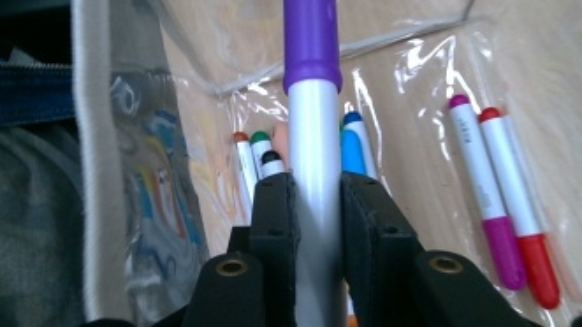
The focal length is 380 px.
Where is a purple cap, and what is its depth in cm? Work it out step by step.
Pixel: (312, 27)
Edges: (283, 30), (336, 30)
Size in the image = 336 - 283 = 53 px
Physical size ~ 1.8 cm
Depth = focal length * physical size / size in the image = 380 * 1.8 / 53 = 12.9 cm
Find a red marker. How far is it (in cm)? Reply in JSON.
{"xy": [519, 204], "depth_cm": 24.5}
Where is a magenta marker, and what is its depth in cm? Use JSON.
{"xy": [480, 185], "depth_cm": 25.5}
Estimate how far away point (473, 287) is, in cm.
6.5
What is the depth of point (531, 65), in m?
0.277
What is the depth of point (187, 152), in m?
0.303
